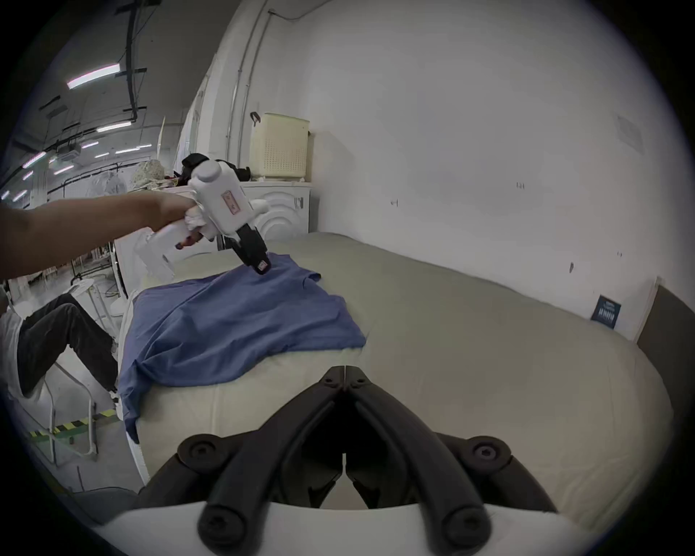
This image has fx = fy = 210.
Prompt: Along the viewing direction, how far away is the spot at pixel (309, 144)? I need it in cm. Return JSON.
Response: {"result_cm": 139.7}

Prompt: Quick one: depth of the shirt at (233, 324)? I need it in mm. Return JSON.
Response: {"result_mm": 397}

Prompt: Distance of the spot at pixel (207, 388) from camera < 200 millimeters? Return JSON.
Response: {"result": false}

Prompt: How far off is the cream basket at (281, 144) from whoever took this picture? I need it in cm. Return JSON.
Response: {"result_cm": 114.9}

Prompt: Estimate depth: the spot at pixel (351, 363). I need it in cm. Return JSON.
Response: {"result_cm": 32.8}

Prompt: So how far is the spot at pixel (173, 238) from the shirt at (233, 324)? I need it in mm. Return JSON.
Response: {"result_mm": 238}

